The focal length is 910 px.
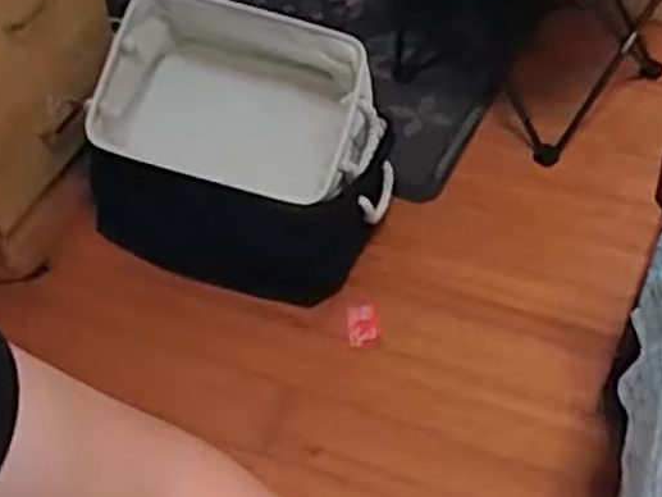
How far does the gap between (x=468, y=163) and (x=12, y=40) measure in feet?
2.752

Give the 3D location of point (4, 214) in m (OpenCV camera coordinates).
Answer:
(-0.578, -0.060, 1.607)

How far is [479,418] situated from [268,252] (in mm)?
414

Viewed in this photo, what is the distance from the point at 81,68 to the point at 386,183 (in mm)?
534

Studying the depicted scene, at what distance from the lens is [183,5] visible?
149.6 cm

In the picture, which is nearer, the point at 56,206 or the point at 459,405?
the point at 459,405

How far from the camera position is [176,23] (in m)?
1.542

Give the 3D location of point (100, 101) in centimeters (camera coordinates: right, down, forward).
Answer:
(-36.5, -23.3, 144.0)

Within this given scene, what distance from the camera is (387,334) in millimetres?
1455

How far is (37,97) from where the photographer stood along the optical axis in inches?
59.66

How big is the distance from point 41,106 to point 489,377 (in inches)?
33.76

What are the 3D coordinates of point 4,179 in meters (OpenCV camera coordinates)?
(-0.568, -0.119, 1.579)

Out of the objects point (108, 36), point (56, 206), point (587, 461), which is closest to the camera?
point (587, 461)

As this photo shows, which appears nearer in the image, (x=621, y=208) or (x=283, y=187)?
(x=283, y=187)

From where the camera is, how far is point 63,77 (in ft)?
4.879

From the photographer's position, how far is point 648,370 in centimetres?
98.6

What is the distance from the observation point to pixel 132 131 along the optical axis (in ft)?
4.798

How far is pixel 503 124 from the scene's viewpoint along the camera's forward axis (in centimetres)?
178.8

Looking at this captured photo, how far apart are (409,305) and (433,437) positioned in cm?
27.5

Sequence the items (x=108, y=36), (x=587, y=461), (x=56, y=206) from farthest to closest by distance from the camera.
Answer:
(x=56, y=206) > (x=108, y=36) > (x=587, y=461)

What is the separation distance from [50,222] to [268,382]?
0.504 meters

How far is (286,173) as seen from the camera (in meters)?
1.437

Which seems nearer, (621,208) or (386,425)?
(386,425)
